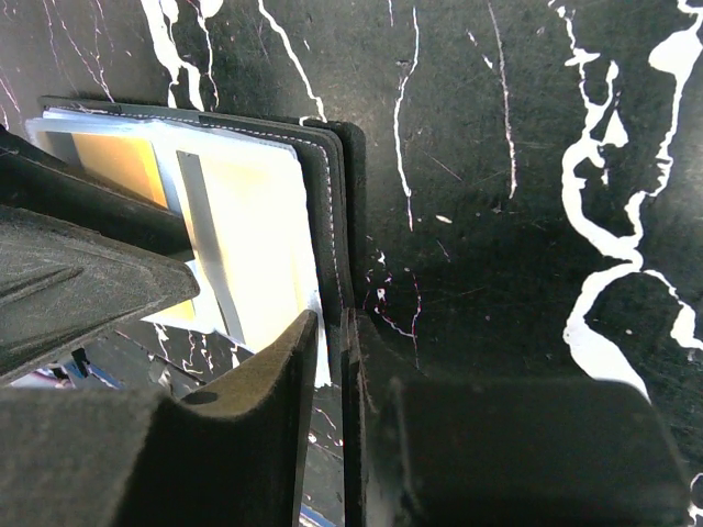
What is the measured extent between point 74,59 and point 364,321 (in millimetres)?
160

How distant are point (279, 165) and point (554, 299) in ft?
0.280

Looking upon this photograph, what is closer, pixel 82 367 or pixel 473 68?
pixel 473 68

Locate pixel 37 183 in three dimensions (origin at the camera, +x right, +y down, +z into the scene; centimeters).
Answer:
(-11.2, -3.0, 15.2)

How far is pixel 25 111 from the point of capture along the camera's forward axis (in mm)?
216

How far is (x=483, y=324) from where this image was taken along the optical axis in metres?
0.125

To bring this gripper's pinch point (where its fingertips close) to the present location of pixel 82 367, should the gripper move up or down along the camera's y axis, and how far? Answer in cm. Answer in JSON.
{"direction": "down", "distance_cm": 7.0}

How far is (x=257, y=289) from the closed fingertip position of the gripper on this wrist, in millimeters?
35

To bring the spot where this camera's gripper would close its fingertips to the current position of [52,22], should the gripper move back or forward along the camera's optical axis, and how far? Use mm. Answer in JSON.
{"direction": "forward", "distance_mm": 20}

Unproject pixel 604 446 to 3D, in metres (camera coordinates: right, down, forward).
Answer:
(0.019, 0.013, 0.031)

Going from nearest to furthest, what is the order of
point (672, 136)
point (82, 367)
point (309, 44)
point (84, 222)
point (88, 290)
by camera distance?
point (672, 136)
point (309, 44)
point (88, 290)
point (84, 222)
point (82, 367)

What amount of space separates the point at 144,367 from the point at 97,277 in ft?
0.631

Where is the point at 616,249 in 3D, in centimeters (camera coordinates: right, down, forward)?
(5.9, -0.4, 9.6)

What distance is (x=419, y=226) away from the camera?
12.1 centimetres

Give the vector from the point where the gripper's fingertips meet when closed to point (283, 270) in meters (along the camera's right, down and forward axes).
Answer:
(-0.016, -0.016, 0.004)

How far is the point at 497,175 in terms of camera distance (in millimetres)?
102

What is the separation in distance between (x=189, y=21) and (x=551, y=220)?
0.395ft

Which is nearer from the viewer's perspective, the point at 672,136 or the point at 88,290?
the point at 672,136

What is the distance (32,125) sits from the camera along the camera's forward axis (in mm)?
183

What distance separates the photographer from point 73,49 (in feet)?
0.560

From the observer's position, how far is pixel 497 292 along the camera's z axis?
0.117 meters

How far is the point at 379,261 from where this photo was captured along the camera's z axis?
135 mm

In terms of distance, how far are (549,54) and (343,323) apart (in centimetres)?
9.7

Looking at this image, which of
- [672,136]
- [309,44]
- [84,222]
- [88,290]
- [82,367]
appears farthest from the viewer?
[82,367]

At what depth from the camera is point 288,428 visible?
0.078 m

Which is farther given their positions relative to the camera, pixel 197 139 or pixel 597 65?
pixel 197 139
